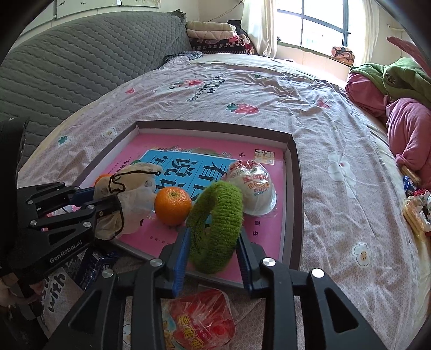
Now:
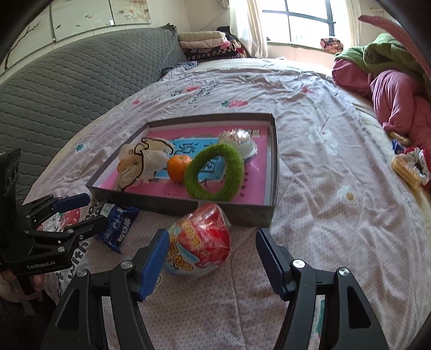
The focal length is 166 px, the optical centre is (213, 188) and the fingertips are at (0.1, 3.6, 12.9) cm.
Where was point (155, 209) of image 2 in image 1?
[139, 258]
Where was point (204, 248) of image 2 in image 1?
[206, 348]
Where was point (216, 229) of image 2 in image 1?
[221, 325]
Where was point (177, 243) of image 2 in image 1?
[173, 340]
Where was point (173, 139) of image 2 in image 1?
[166, 149]
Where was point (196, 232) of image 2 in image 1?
[197, 334]
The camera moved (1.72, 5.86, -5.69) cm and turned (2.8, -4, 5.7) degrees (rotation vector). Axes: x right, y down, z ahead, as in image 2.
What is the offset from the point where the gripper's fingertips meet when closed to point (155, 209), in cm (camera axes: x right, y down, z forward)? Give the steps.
In image 1: (139, 258)
Lens distortion: too large to triangulate
Depth by eye: about 19.9 cm
Right of the camera: about -7.3 cm
Down from the camera: about 2.7 cm
Offset = (right, down, depth) - fingertips = (-7.3, 2.7, 19.9) - (0.1, 3.6, 12.9) = (-7.4, -0.9, 7.0) cm
Between the fingers? no
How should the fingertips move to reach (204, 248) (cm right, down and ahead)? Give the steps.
In image 1: (206, 348)
Lens distortion: too large to triangulate
Depth by eye: about 11.9 cm
Right of the camera: about -0.7 cm
Down from the camera: about 4.5 cm
Offset = (right, down, depth) - fingertips = (-0.7, 4.5, 11.9) - (0.1, 3.6, 12.9) = (-0.8, 0.9, -1.0) cm
Between the fingers? yes
